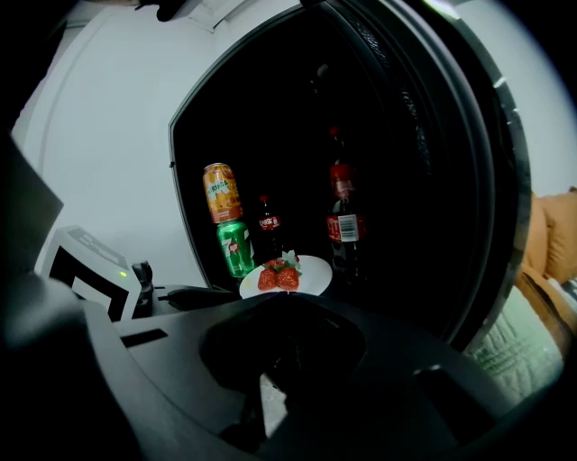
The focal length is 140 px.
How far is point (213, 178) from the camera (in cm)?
22.0
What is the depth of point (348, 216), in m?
0.14
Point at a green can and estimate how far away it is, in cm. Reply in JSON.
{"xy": [235, 244], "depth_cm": 24.5}
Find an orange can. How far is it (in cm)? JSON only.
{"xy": [219, 180], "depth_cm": 22.2}
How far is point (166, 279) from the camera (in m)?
0.41
